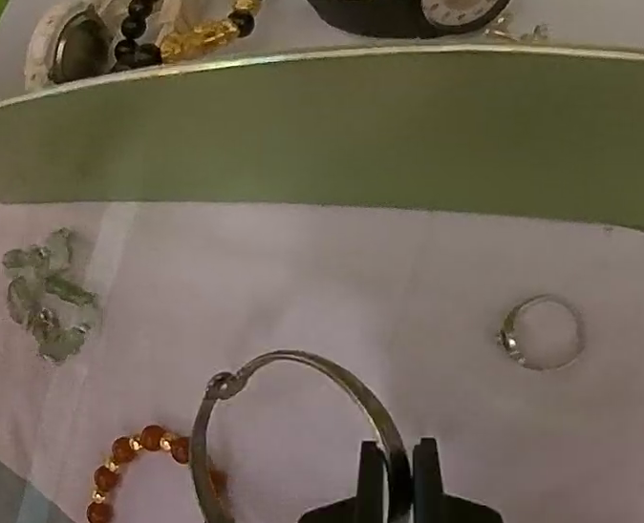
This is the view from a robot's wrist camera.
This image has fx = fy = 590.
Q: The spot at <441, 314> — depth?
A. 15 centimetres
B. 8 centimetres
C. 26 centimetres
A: A
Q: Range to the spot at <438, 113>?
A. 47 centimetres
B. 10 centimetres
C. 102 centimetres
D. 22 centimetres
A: B
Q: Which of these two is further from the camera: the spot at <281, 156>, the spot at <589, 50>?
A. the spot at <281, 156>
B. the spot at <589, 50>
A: A
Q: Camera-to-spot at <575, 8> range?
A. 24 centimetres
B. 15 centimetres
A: B
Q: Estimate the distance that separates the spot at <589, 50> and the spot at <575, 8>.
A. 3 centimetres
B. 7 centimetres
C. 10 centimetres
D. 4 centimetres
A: C
